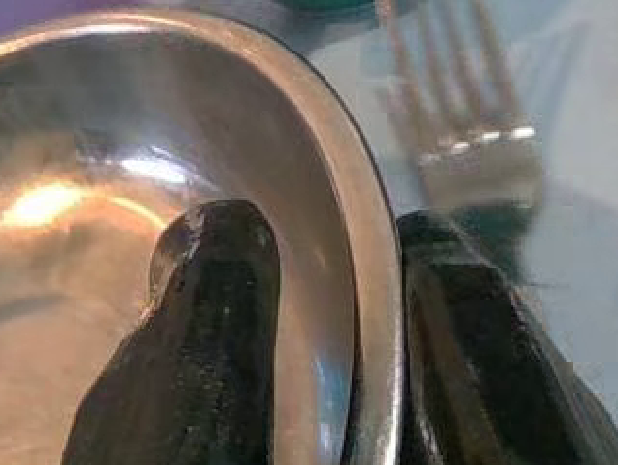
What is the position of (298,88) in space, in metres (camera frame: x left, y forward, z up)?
(0.002, 0.115, 0.021)

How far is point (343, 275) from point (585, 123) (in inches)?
3.34

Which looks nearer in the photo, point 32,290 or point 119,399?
point 119,399

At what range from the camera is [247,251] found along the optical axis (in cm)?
8.4

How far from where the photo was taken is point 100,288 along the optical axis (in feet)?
0.532

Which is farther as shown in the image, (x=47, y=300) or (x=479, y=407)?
(x=47, y=300)

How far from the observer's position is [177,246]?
0.093 m

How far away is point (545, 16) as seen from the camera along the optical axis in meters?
0.186

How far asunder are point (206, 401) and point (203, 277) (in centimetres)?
1.7

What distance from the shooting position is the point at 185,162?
0.159 metres

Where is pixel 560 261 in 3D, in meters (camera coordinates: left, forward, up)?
(-0.043, 0.140, -0.005)

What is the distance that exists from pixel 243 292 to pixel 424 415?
20 millimetres

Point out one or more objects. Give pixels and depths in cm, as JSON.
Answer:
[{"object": "fork", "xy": [457, 80], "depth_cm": 16.9}]

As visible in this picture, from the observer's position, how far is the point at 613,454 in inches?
2.60

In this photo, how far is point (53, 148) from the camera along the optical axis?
0.565ft

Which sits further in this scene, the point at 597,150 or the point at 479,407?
the point at 597,150

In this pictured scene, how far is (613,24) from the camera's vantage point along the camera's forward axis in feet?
0.578
